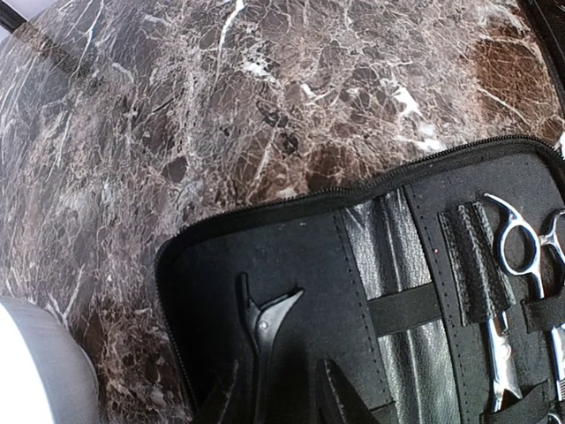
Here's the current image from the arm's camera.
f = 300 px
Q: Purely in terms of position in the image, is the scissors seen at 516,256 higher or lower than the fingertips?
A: Higher
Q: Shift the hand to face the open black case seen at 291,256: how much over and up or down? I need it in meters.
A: Right by 0.005 m / up by 0.014 m
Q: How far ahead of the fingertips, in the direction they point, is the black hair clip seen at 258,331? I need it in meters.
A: 0.035 m
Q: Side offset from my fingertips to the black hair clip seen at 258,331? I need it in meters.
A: Left by 0.010 m
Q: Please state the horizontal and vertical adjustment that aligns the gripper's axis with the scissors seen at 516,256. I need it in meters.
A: Right by 0.110 m / up by 0.025 m
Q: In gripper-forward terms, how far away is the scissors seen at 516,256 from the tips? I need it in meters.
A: 0.029 m
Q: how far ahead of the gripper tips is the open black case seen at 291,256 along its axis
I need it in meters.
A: 0.053 m
